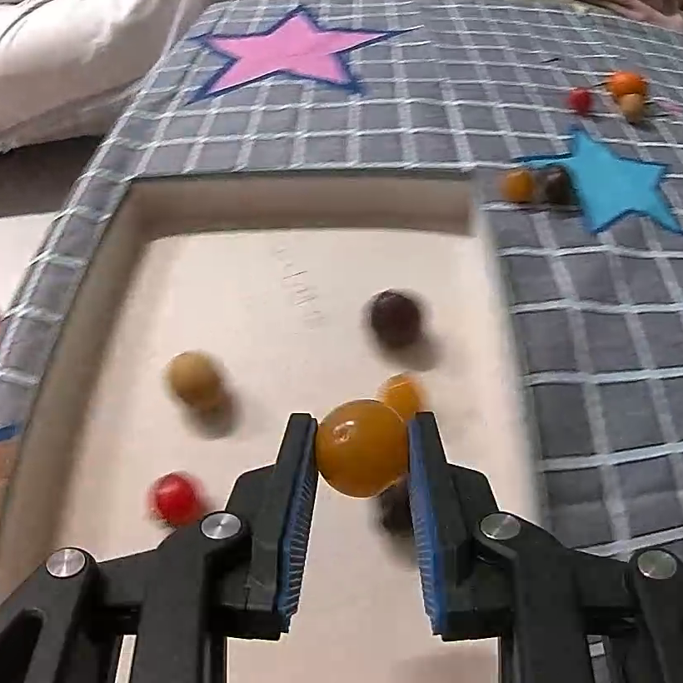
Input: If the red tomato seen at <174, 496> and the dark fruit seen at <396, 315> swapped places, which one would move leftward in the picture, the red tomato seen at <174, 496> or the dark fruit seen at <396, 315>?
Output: The dark fruit.
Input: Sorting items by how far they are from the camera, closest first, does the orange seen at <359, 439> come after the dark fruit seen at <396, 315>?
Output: No.
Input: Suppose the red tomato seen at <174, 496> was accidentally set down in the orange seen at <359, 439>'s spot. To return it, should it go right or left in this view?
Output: Left.
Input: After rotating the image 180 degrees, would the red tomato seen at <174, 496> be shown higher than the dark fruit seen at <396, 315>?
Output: Yes.
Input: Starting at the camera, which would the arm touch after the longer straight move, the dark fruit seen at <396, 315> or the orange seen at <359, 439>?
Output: The dark fruit.
